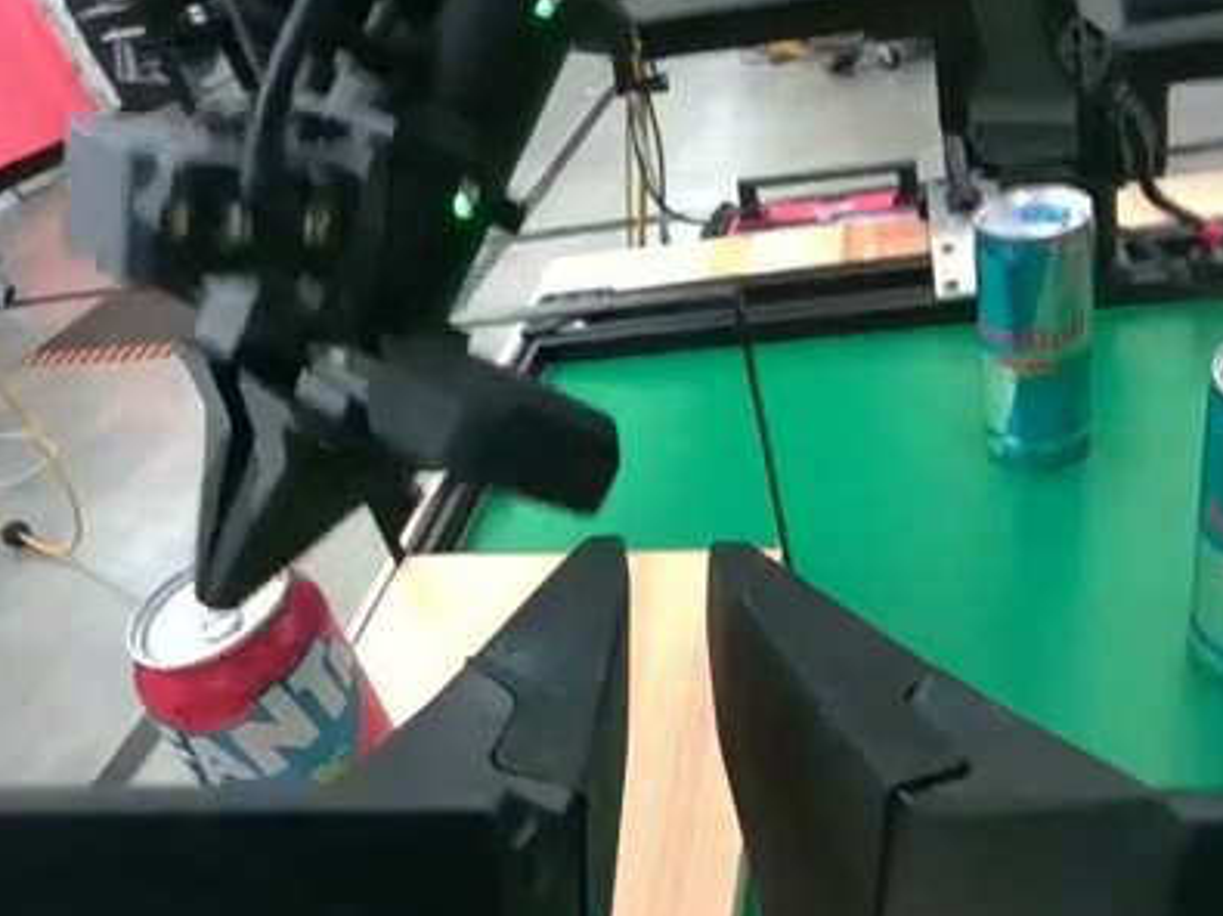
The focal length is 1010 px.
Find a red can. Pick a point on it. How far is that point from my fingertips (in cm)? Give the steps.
Where the fingertips would meet: at (669, 580), depth: about 11.0 cm
Red can: at (261, 700), depth: about 30.9 cm
Forward = object depth - fingertip depth = 30.9 - 11.0 = 19.9 cm
Right of the fingertips: about -10.7 cm
Down from the fingertips: about 7.2 cm
Total distance = sqrt(forward^2 + right^2 + down^2) = sqrt(19.9^2 + (-10.7)^2 + 7.2^2) = 23.7 cm
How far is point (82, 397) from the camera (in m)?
3.035
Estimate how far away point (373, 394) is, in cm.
23.8
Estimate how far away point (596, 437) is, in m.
0.247
